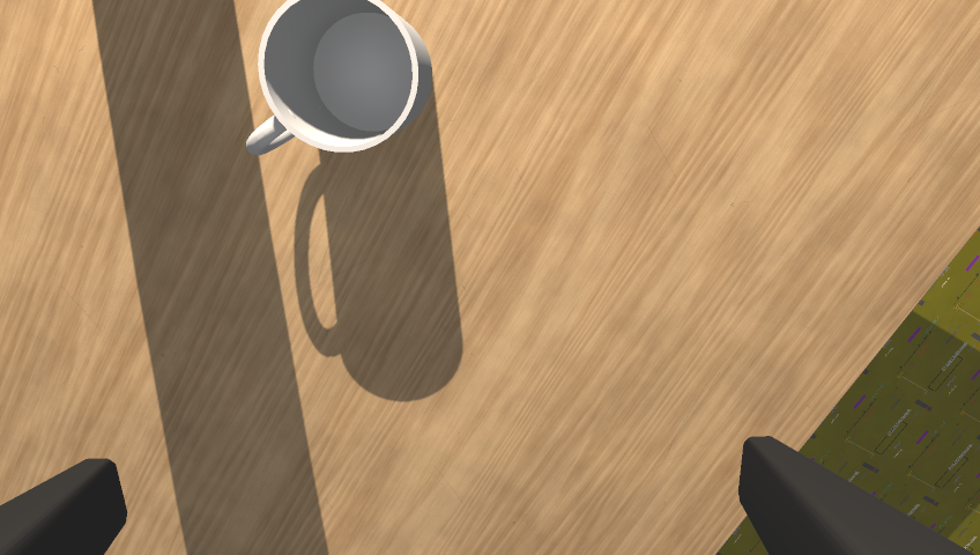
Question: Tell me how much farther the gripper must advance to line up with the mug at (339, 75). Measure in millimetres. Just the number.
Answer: 346

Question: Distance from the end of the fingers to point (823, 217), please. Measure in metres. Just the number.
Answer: 0.432

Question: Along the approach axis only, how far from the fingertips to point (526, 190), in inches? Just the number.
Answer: 13.7

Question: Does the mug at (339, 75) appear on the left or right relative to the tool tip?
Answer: left

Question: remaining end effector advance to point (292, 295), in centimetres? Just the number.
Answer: 34.7

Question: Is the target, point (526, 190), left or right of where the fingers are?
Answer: right

